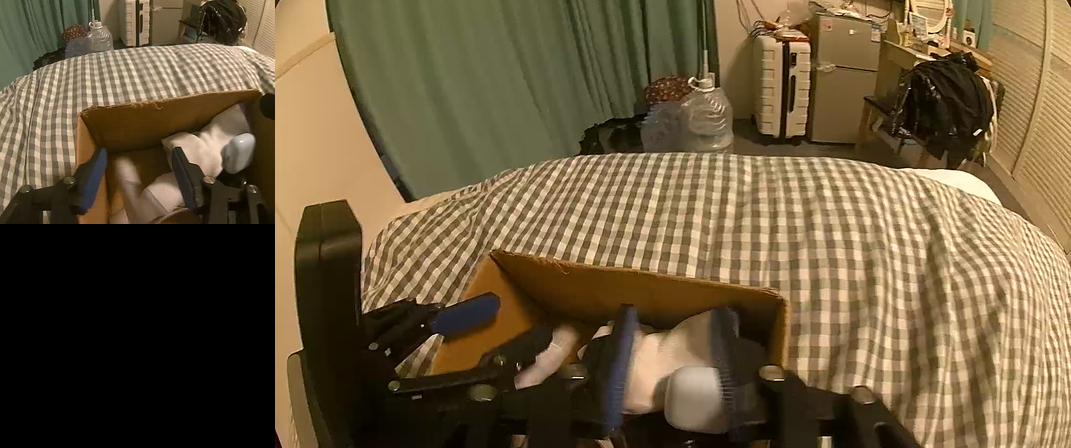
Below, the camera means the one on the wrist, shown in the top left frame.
camera depth of the case near (238, 152): 14.8cm
the point at (241, 141) distance from viewpoint: 14.9cm
the point at (35, 83)-the point at (119, 10) closer to camera: the point at (35, 83)
measured depth of the point at (128, 18): 140.9cm
the point at (199, 100) depth from viewpoint: 15.0cm
point-to-point distance the point at (185, 218)–the case near (238, 152): 10.8cm
